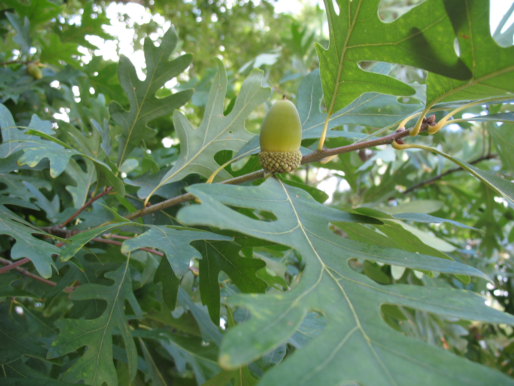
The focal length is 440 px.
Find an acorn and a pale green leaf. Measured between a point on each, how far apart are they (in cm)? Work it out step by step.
Acorn: at (281, 138), depth ≈ 15.2 cm
Pale green leaf: at (148, 91), depth ≈ 18.1 cm
Difference across the image ≈ 5.7 cm
Depth difference = 18.1 − 15.2 = 2.9 cm
Total distance = √(difference across the image² + depth difference²) = √(5.7² + 2.9²) = 6.4 cm
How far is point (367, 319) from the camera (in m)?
0.109
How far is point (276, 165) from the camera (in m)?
0.154
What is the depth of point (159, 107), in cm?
18.6
